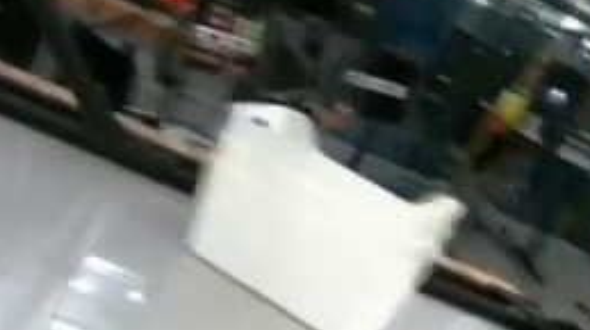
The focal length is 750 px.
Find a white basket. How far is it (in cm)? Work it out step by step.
Pixel: (313, 231)
Opposite edges: (204, 164), (419, 284)
Span in the image = √((419 - 204)² + (284 - 164)²) = 246 px
True span ≈ 19.8 cm
Depth = focal length · true span / span in the image = 750 · 19.8 / 246 = 60.4 cm
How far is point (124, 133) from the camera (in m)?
0.743
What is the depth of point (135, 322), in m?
0.486
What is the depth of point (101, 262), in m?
0.538
